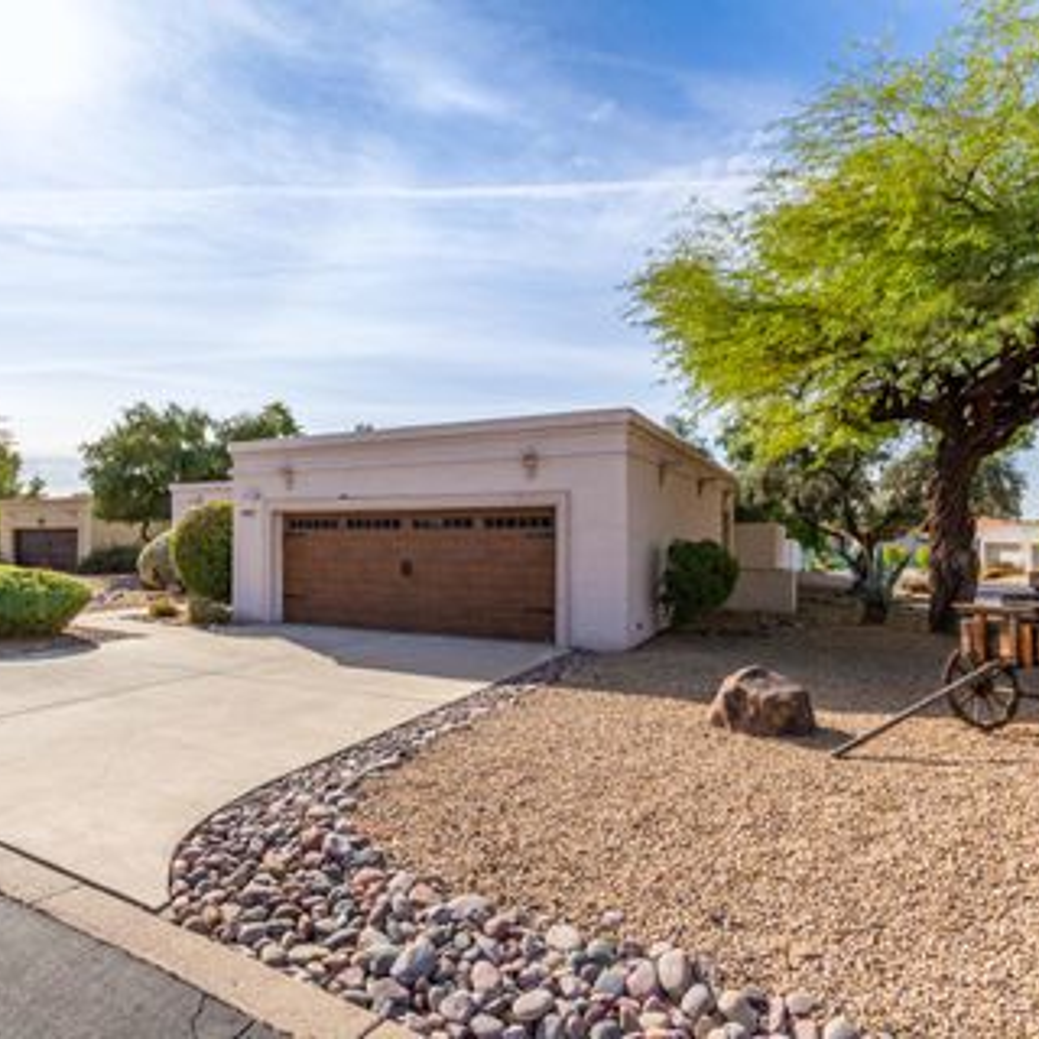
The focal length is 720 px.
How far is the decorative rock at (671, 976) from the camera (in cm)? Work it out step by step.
Edge pixels: (674, 947), (674, 999)
Real size ≈ 19.4 cm
Apparent size = 999 - 947 = 52 px
Distance = focal length × real size / apparent size = 720 × 19.4 / 52 = 268.6 cm
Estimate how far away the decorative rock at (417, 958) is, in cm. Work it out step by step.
Edge pixels: (430, 939), (401, 983)
Real size ≈ 20.3 cm
Apparent size = √((430 - 401)² + (983 - 939)²) = 53 px
Distance = focal length × real size / apparent size = 720 × 20.3 / 53 = 275.8 cm
